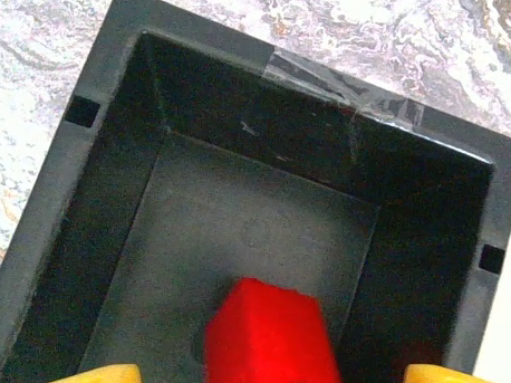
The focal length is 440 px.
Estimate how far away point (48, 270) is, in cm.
10.4
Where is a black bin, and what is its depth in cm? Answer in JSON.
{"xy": [214, 158], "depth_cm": 18.4}
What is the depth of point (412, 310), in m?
0.136
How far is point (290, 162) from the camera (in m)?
0.173
